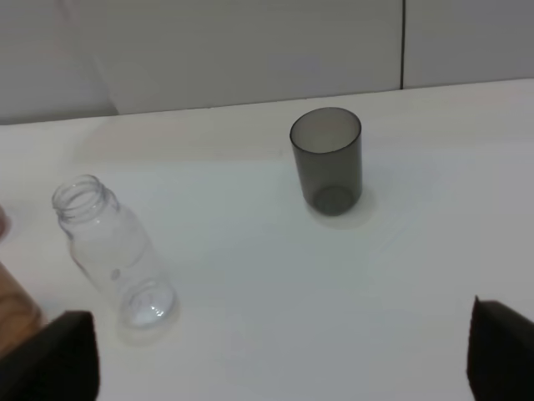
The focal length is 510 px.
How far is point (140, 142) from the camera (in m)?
0.72
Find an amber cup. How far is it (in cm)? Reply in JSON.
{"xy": [12, 321], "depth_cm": 47.6}
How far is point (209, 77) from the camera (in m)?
0.72
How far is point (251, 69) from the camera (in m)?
0.70
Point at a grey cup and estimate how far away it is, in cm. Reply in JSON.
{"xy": [327, 159], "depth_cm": 48.5}
